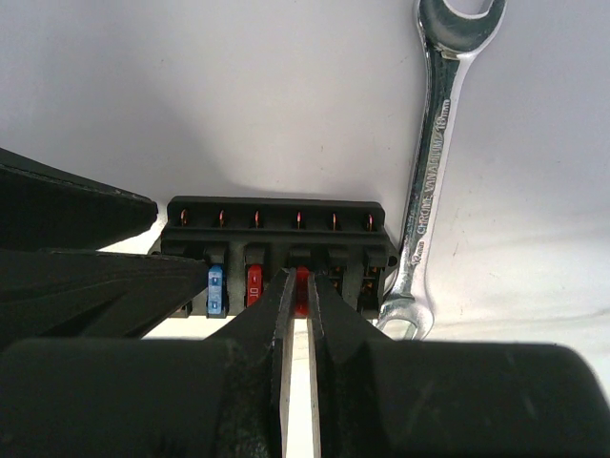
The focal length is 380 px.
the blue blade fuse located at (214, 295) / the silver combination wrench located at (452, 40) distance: 134 millimetres
